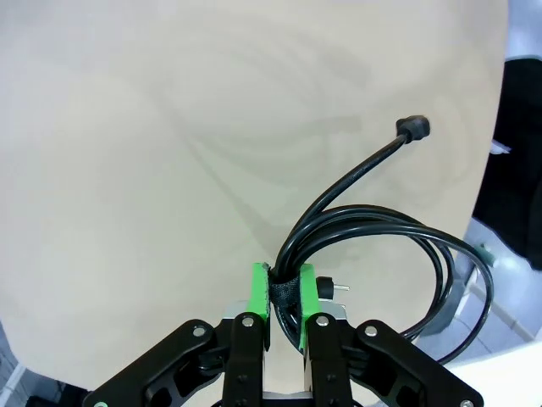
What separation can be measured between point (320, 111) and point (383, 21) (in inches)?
4.45

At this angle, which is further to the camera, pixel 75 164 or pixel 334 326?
pixel 75 164

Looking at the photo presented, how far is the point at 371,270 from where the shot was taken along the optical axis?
324 mm

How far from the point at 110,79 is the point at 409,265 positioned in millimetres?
367

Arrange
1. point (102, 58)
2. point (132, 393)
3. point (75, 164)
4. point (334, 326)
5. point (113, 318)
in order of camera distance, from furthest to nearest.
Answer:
point (113, 318)
point (75, 164)
point (102, 58)
point (334, 326)
point (132, 393)

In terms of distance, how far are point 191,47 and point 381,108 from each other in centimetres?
18.1

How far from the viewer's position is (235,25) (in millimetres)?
229

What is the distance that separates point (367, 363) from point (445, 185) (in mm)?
274

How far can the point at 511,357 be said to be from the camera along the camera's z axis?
48.9 cm

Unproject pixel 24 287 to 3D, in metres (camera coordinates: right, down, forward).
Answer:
(-0.303, 0.093, 0.278)

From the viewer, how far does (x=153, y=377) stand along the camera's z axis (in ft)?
0.256

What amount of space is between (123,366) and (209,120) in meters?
0.323

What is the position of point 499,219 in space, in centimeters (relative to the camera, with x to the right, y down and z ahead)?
(42.8, 1.5, 46.7)

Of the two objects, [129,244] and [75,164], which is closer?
[75,164]

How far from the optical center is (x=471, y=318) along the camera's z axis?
158.7 cm

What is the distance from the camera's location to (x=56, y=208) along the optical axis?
0.841ft

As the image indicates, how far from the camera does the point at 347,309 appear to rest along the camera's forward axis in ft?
1.109

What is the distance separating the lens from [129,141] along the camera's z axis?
0.816ft

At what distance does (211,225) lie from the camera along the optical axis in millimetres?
284

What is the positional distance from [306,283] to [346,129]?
0.184 m

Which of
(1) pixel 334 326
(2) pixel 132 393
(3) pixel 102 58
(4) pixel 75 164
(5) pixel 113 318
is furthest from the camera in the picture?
(5) pixel 113 318

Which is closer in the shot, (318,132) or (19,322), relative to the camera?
(318,132)

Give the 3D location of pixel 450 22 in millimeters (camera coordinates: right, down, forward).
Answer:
(191, -202, 244)
